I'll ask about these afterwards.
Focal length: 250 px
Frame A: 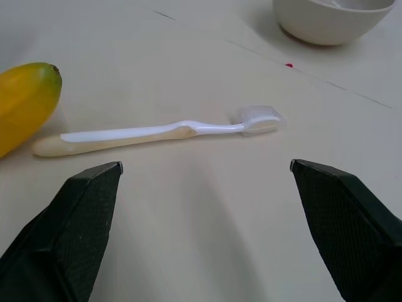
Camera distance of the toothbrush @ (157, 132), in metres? 0.178
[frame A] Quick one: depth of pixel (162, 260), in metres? 0.137
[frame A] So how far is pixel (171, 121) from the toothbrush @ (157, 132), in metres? 0.025
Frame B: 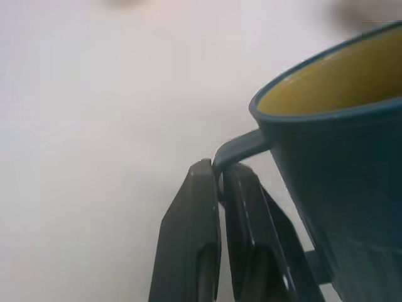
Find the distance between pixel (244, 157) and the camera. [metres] 0.081
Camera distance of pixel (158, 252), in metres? 0.062
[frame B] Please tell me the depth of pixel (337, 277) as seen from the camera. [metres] 0.077
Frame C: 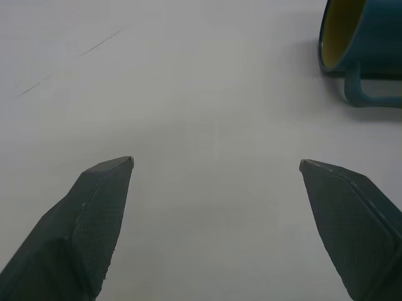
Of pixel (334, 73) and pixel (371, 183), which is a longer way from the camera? pixel (334, 73)
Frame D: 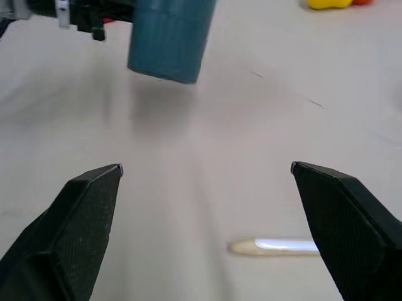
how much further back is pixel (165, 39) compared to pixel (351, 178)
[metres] 0.133
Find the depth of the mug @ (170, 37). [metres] 0.206
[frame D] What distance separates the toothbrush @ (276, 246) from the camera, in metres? 0.191
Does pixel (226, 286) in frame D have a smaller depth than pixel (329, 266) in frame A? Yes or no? no
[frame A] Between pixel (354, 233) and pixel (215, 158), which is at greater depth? pixel (215, 158)
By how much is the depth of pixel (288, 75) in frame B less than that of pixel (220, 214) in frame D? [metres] 0.120
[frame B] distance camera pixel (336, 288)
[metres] 0.079
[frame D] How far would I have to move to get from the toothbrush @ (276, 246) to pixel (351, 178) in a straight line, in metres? 0.137
